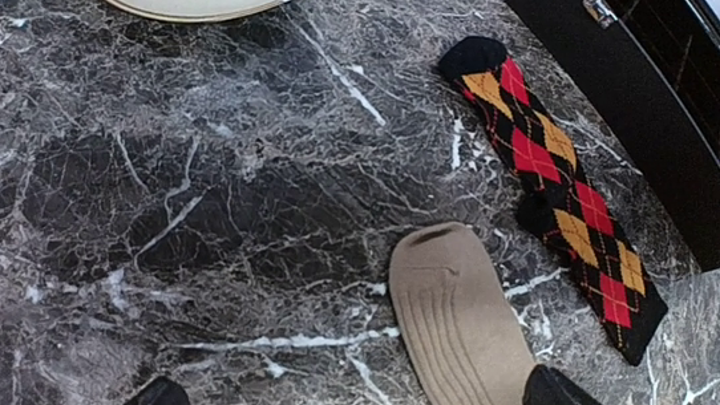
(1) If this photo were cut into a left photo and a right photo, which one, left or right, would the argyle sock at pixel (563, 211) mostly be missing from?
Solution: left
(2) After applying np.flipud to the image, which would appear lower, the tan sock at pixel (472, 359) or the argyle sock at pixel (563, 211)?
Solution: the argyle sock
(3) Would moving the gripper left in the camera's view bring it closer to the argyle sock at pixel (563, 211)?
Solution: no
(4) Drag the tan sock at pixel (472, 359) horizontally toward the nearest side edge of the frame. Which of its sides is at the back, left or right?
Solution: left
